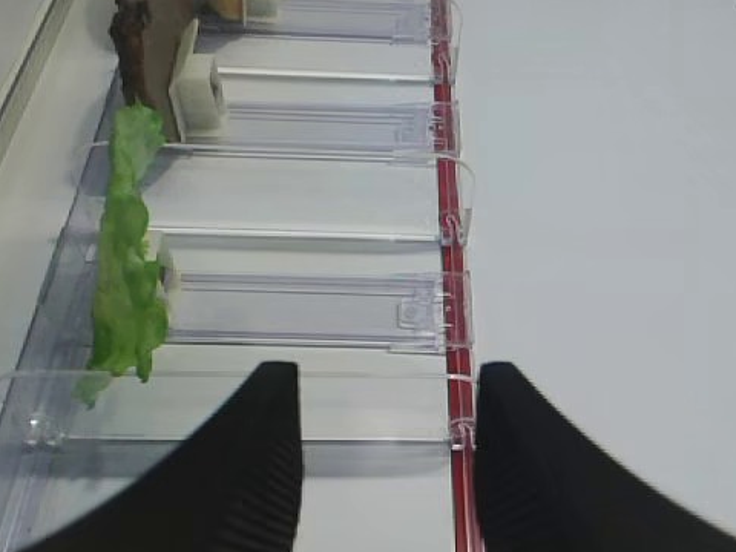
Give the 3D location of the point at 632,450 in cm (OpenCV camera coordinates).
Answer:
(10.6, 7.0, 30.2)

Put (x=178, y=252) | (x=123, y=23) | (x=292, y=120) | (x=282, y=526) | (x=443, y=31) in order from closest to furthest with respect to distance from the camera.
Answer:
(x=282, y=526), (x=123, y=23), (x=178, y=252), (x=292, y=120), (x=443, y=31)

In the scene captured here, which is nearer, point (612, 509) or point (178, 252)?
point (612, 509)

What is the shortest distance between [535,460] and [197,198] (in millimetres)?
315

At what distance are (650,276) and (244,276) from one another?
192 mm

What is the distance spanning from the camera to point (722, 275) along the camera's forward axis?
13.93 inches

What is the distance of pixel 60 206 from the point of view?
37.3 cm

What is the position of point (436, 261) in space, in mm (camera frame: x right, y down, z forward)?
(33, -7, 356)

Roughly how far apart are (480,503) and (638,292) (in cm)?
25.8

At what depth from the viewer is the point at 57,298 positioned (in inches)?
13.43

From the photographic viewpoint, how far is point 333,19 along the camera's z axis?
46.4 cm

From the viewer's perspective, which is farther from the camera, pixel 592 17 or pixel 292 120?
pixel 592 17

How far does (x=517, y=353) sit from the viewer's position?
1.075 feet

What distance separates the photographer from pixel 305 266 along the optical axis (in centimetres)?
35.4

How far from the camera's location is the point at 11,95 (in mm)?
406

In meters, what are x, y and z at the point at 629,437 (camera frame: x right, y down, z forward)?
(0.106, 0.066, 0.306)

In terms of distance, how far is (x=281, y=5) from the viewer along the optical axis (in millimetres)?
470

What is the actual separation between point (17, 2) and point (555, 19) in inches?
13.12

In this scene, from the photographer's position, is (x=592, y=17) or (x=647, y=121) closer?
(x=647, y=121)

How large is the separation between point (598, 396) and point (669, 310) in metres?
0.060

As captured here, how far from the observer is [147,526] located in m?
0.073

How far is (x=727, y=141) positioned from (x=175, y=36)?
0.977 feet

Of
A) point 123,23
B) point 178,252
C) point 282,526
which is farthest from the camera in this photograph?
point 178,252
